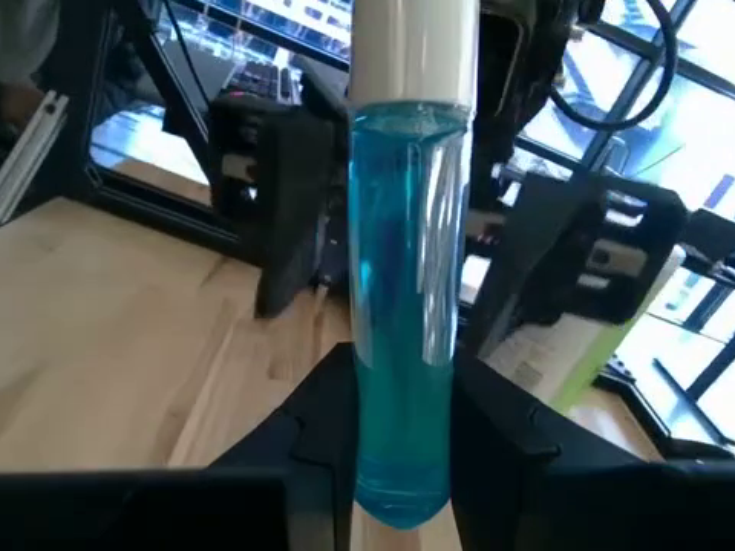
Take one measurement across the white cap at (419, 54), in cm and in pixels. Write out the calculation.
Actual span ≈ 2.1 cm
Edge pixels: (352, 54), (476, 54)
Span in the image = 476 - 352 = 124 px
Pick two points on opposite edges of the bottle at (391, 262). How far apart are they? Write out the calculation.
Actual span ≈ 1.9 cm
Edge pixels: (352, 261), (460, 265)
Span in the image = √((460 - 352)² + (265 - 261)²) = 108 px
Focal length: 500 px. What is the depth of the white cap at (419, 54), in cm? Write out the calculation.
Depth = focal length · actual span / span in the image = 500 · 2.1 / 124 = 8.5 cm
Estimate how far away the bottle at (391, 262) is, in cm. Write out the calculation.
Depth = focal length · actual span / span in the image = 500 · 1.9 / 108 = 8.8 cm
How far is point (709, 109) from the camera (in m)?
3.393
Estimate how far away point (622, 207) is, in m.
0.171
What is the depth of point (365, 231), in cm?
8.5
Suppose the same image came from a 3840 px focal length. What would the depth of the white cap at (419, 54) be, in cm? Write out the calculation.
Depth = focal length · actual span / span in the image = 3840 · 2.1 / 124 = 65.0 cm
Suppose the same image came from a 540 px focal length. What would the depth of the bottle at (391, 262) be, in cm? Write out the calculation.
Depth = focal length · actual span / span in the image = 540 · 1.9 / 108 = 9.5 cm
